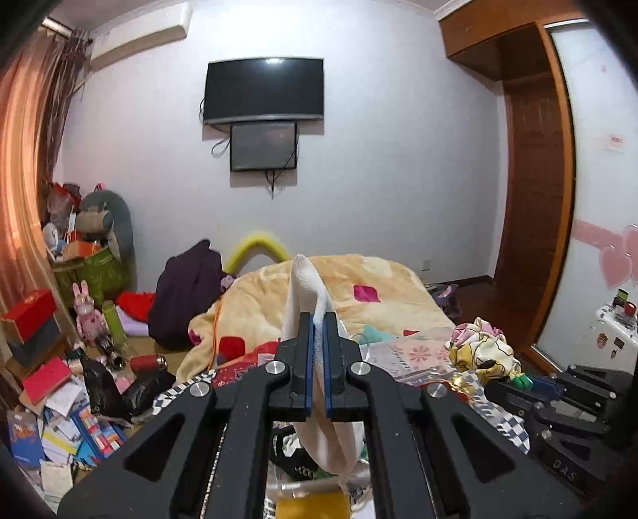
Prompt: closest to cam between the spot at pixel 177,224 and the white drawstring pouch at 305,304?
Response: white drawstring pouch at 305,304

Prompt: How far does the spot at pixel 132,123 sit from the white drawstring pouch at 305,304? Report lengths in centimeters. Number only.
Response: 182.9

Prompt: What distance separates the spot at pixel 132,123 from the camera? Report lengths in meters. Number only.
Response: 1.096

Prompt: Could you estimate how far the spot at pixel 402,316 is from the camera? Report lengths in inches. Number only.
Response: 26.8

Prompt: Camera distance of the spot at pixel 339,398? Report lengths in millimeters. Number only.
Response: 69

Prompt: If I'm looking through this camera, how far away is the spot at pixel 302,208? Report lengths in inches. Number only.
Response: 60.3

